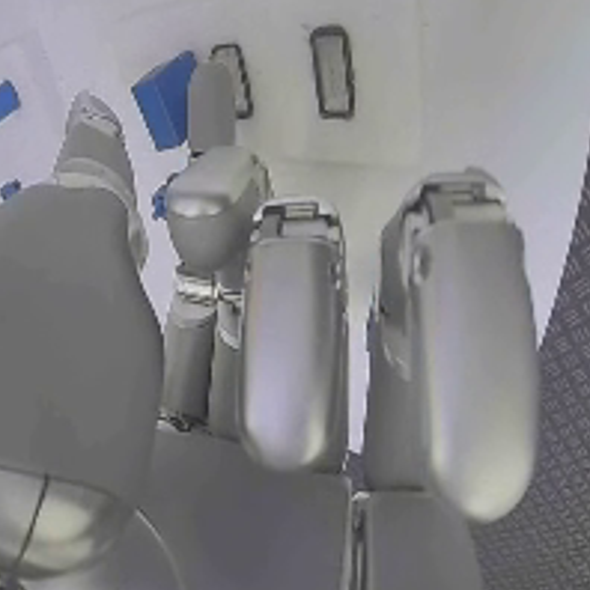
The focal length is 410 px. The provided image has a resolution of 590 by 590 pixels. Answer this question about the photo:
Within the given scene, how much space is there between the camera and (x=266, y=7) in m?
0.111

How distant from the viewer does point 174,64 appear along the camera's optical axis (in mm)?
124

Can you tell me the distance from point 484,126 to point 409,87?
0.024 meters

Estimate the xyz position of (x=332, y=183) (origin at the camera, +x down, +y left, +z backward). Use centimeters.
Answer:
(-3.1, -1.4, -14.2)

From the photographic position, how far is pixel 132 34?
13.4 cm

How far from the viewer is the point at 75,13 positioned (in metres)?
0.137

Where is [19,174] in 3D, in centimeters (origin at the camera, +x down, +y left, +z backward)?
(-6.3, 18.6, -22.4)

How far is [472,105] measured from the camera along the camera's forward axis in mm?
112

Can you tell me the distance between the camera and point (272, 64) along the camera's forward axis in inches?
4.75

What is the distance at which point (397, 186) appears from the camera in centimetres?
13.5

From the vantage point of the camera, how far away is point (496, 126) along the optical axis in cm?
11.3

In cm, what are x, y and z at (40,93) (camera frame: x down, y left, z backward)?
(-8.4, 13.0, -16.9)

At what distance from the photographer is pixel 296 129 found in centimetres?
13.2

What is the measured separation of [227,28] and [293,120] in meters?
0.033

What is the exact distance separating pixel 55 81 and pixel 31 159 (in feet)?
0.203
